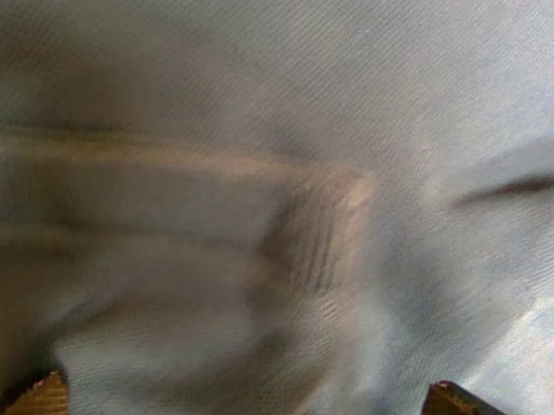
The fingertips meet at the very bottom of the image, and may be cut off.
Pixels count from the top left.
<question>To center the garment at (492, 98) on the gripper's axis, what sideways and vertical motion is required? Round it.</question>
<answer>Just 7 cm to the right and 5 cm up.</answer>
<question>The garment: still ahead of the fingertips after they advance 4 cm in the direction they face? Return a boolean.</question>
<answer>true</answer>
